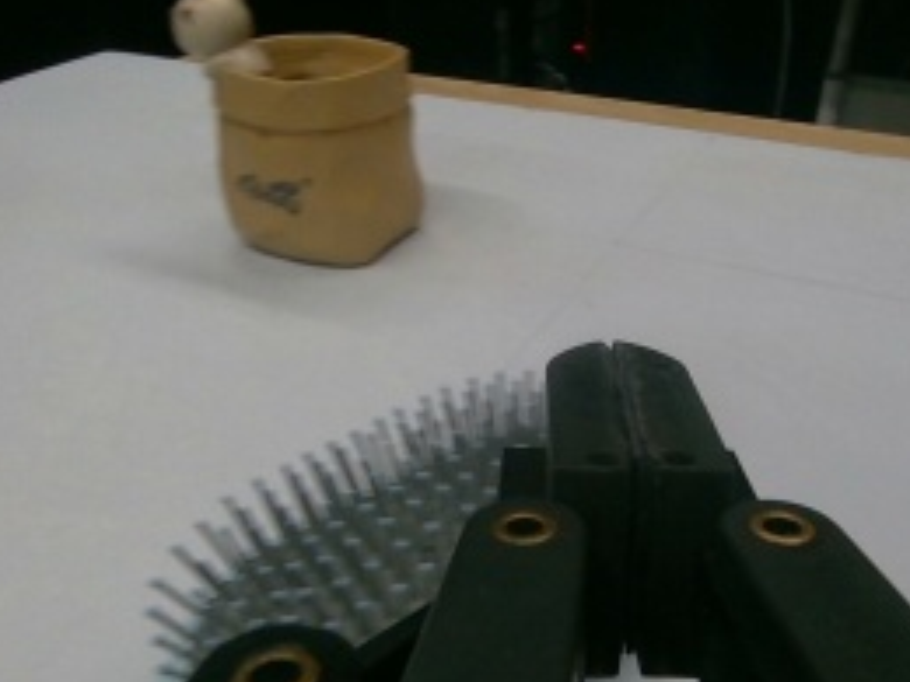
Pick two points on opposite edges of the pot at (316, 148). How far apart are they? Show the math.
True size ≈ 8.0 cm
Edges: (218, 142), (409, 86)
Size in the image = √((409 − 218)² + (142 − 86)²) = 199 px
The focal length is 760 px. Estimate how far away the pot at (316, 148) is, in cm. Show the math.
Distance from the camera = focal length × true size / size in the image = 760 × 8.0 / 199 = 30.6 cm
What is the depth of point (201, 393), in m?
0.252
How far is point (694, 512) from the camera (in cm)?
7.7
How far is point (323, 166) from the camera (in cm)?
29.1
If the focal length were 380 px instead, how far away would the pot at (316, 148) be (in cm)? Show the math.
Distance from the camera = focal length × true size / size in the image = 380 × 8.0 / 199 = 15.3 cm
